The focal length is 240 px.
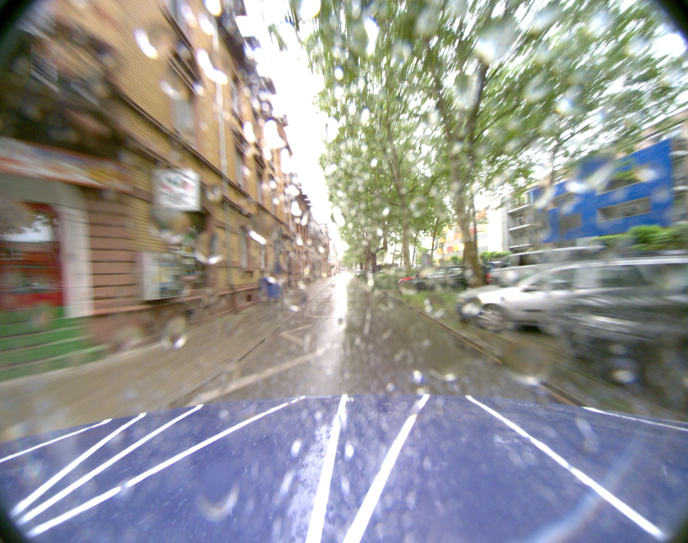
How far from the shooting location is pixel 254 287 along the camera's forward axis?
1147 cm

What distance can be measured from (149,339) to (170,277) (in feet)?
4.56

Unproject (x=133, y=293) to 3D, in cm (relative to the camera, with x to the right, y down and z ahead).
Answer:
(-436, 39, 498)

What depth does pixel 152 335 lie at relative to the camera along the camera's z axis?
17.4ft

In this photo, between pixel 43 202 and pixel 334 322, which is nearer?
pixel 43 202

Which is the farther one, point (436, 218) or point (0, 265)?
point (436, 218)

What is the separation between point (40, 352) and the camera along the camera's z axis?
3913 millimetres

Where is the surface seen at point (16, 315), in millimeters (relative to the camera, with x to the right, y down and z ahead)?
(-6036, 765, 4434)

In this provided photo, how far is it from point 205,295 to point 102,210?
3.44 meters

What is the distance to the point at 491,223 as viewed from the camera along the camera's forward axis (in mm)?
45619

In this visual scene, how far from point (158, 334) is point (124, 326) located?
87 cm

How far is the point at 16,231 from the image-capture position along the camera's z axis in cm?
444

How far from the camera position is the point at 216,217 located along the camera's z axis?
27.3ft

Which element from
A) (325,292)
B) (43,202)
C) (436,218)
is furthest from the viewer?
(436,218)

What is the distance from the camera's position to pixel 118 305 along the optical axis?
4.65 m

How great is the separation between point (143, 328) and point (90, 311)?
0.90 m

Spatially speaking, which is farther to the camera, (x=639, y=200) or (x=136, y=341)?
(x=639, y=200)

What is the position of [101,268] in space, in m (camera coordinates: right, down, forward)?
(-4.56, -0.11, 4.51)

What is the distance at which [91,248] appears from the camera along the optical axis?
4393 mm

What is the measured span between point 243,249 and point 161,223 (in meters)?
5.29

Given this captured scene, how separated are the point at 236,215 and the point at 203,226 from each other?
7.82 ft

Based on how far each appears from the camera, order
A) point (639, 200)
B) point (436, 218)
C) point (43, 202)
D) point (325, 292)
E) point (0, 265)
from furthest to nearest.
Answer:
point (436, 218), point (639, 200), point (325, 292), point (43, 202), point (0, 265)

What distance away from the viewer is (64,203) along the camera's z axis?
171 inches
